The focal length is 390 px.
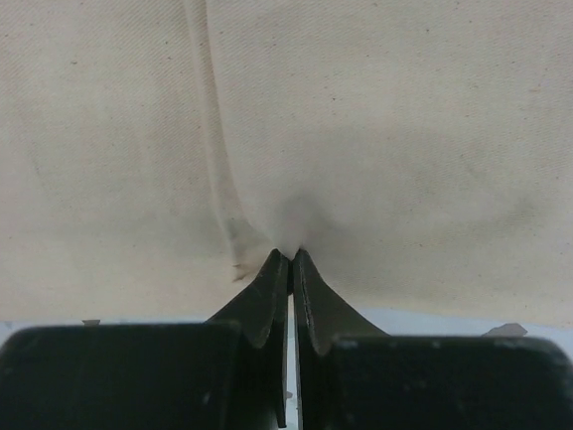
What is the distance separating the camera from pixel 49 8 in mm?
107

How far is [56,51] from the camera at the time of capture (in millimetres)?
114

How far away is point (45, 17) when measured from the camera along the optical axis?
10.8 cm

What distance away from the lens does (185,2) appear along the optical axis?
0.105 meters

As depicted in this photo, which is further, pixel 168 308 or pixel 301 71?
pixel 168 308

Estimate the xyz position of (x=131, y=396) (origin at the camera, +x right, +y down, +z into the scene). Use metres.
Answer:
(-0.012, 0.014, 0.031)

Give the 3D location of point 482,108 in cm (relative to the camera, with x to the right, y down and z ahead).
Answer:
(6.0, -3.3, 11.7)

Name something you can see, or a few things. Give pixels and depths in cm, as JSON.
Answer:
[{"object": "cloth", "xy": [366, 116], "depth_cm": 12.0}]

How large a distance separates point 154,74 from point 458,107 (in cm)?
9.3

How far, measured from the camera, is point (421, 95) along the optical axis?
11.7 cm

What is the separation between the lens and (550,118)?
118mm

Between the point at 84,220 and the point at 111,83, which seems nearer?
the point at 111,83

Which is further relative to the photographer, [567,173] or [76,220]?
[76,220]

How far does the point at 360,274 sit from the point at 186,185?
0.075 meters

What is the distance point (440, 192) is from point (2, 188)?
153mm

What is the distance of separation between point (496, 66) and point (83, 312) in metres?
0.185

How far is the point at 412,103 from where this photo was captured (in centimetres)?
11.8

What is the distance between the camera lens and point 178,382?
31 mm
